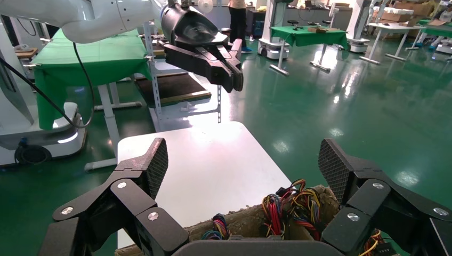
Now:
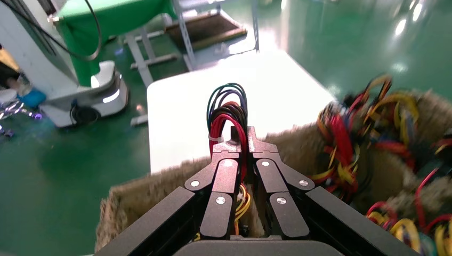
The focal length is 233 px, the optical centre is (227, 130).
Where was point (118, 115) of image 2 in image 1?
[70, 158]
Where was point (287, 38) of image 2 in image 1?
[244, 100]
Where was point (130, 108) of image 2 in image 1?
[85, 151]
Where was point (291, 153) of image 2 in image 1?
[245, 224]
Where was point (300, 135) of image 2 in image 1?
[251, 213]
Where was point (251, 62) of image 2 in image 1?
[214, 129]
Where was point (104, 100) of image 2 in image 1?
[59, 142]
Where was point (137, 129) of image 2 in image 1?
[91, 174]
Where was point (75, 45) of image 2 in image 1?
[46, 90]
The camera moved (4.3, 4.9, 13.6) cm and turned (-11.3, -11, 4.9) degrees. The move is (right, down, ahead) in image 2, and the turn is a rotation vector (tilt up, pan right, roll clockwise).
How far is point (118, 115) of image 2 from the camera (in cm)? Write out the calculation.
In image 1: (70, 158)
Lens distortion: small
Corrected for the turn = (70, 158) rotated by (11.3, 11, -4.9) degrees = (130, 121)
Disparity in x = 130 − 118 = 12 px
Pixels from centre = 130 − 227 = -97 px
Depth = (focal length × move right − pixels from centre × move ahead) / disparity = (233 × 4.3 − (-97) × 13.6) / 12 = (1001.9 − (-1319.2)) / 12 = 2321.1 / 12 = 193.4 cm
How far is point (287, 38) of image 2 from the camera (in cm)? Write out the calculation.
In image 1: (244, 100)
Lens distortion: small
Corrected for the turn = (244, 100) rotated by (11.3, 11, -4.9) degrees = (287, 46)
Disparity in y = 46 − 38 = 8 px, too small to triangulate
Depth by eye ≈ 243.5 cm
